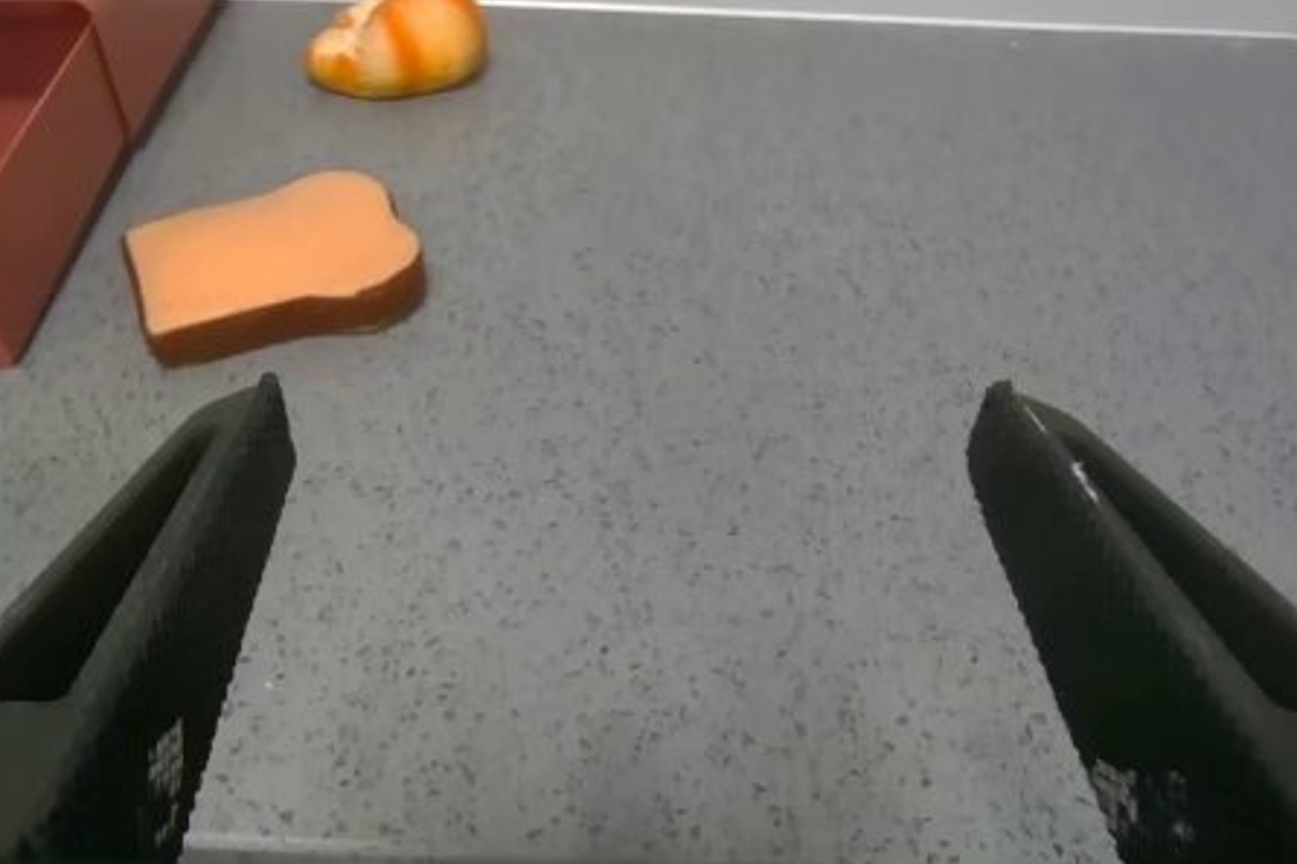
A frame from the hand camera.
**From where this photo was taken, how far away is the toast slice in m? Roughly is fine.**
0.39

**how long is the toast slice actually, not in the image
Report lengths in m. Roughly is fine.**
0.11

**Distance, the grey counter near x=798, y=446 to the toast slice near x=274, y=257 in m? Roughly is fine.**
0.22

